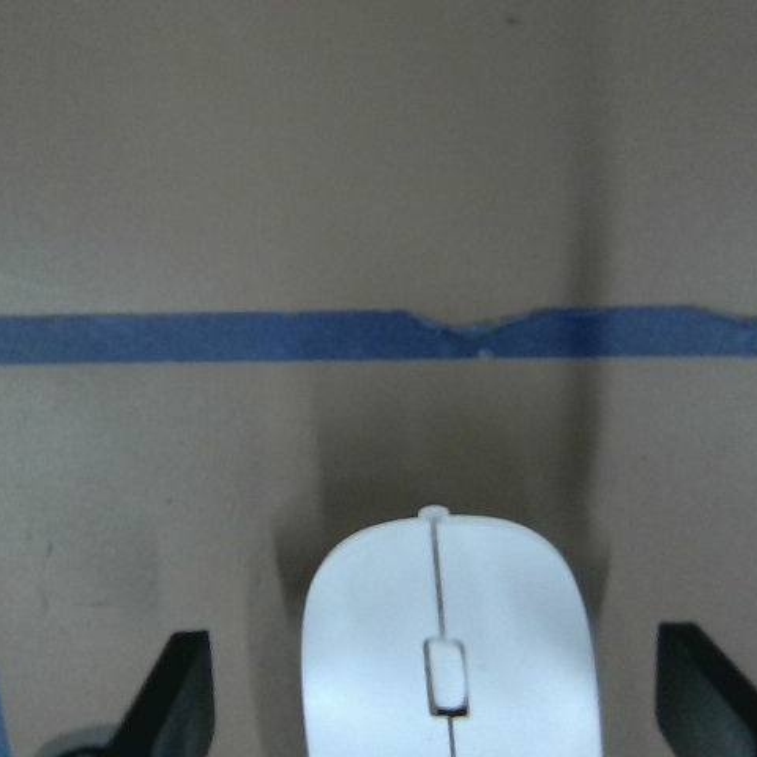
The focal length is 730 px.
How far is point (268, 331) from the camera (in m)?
0.145
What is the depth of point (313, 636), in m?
0.143
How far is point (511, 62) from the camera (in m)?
0.129
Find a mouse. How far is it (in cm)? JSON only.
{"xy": [447, 642], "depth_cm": 13.9}
